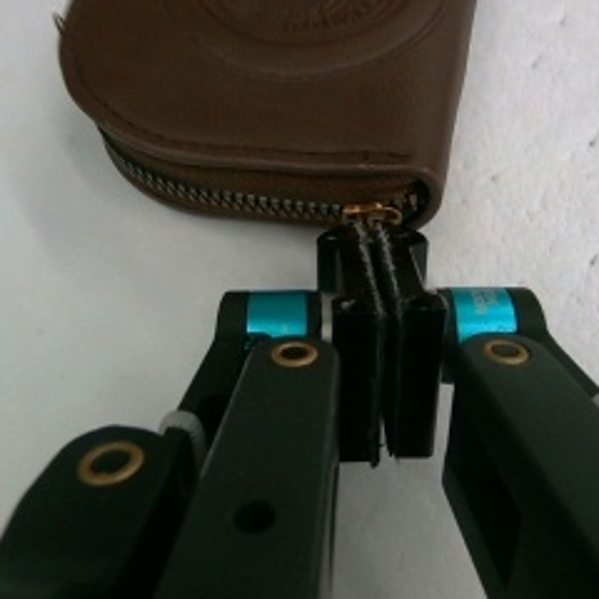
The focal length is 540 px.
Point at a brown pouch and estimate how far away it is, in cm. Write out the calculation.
Position in the image: (270, 106)
Edges: (88, 113), (452, 113)
Apparent size = 452 - 88 = 364 px
Actual size ≈ 6.8 cm
Distance from the camera = focal length · actual size / apparent size = 540 · 6.8 / 364 = 10.1 cm
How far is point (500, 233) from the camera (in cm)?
12.0
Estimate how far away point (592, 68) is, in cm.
14.1
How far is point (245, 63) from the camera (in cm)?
10.2
